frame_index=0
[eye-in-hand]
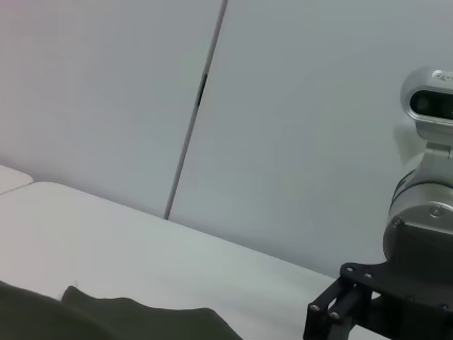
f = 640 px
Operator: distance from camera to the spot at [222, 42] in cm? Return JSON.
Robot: {"result_cm": 81.4}
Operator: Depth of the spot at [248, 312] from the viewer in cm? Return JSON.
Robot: {"result_cm": 66.0}
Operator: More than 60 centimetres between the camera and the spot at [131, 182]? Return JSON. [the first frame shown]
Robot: {"result": true}
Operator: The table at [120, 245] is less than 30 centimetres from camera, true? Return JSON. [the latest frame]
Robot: {"result": false}
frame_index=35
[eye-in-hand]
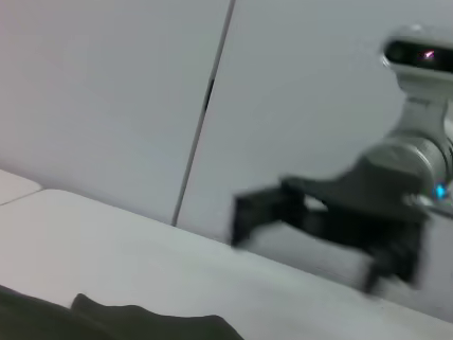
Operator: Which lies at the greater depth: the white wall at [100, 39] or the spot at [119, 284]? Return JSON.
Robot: {"result": "white wall at [100, 39]"}
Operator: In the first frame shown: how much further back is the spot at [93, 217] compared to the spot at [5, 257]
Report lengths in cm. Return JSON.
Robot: {"result_cm": 16.9}
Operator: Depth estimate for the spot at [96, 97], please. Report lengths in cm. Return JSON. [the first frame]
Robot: {"result_cm": 86.5}
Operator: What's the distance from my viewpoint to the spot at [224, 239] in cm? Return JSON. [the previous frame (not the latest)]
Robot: {"result_cm": 86.1}
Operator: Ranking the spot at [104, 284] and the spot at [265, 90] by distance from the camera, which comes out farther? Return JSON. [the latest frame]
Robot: {"result": "spot at [265, 90]"}
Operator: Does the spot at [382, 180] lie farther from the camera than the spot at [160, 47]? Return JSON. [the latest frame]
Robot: {"result": false}
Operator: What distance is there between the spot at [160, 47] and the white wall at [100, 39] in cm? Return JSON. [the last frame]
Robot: {"result_cm": 8.2}
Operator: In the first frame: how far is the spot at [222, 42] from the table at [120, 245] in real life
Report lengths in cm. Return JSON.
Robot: {"result_cm": 28.2}
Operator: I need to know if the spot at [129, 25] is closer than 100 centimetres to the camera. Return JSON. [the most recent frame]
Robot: {"result": true}
